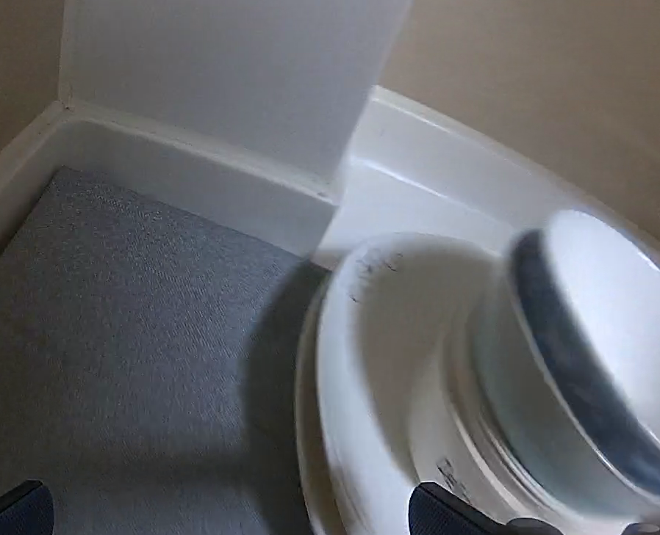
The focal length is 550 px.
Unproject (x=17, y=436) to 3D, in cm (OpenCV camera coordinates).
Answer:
(-11.1, 5.9, 16.7)

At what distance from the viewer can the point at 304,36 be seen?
0.697 ft

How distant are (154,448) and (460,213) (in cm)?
27.4

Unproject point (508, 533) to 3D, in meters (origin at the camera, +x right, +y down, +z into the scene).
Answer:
(0.036, 0.049, 0.093)

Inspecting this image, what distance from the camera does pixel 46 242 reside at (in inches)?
8.70

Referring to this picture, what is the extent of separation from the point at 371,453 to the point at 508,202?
0.259 meters

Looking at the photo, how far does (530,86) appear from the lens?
0.348 m

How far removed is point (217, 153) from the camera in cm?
24.7

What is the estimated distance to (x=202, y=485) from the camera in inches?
7.26

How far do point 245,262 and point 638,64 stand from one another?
29.9 centimetres

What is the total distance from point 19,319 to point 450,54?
0.302 metres

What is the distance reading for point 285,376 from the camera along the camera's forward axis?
0.750 feet

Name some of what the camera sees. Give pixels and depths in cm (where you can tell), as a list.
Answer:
- blue-banded bowl (617, 370)
- grey mat (118, 365): 20.1 cm

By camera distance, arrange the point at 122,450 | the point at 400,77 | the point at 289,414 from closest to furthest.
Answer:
the point at 122,450 → the point at 289,414 → the point at 400,77

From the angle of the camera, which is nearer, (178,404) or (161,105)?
(178,404)

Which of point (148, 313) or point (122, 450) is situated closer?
point (122, 450)

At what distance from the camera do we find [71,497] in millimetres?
162

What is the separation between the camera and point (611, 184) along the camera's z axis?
0.385 metres
